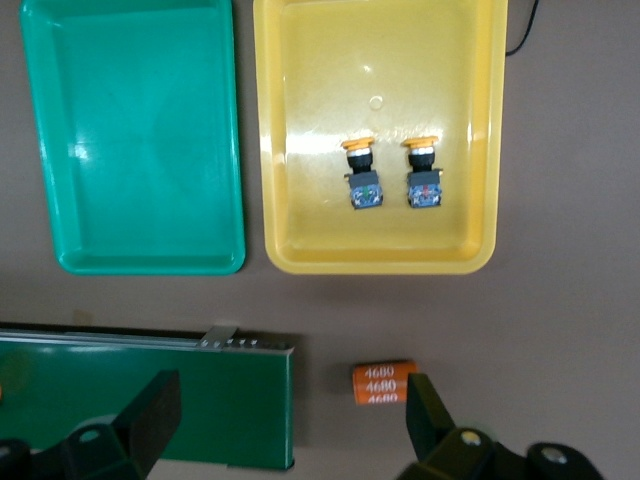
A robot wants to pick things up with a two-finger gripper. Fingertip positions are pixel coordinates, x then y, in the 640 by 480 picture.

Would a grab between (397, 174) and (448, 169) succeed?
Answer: Yes

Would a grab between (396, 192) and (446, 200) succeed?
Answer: Yes

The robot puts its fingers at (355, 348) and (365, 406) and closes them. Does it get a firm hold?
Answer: Yes

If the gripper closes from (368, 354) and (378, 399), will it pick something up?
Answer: Yes

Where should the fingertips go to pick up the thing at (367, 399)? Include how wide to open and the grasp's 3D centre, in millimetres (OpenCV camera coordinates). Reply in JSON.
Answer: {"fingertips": [[343, 373], [412, 370]], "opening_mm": 87, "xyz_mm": [70, 166, 492]}

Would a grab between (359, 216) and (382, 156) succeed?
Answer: Yes

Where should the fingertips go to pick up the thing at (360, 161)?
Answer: [[337, 180], [384, 167]]

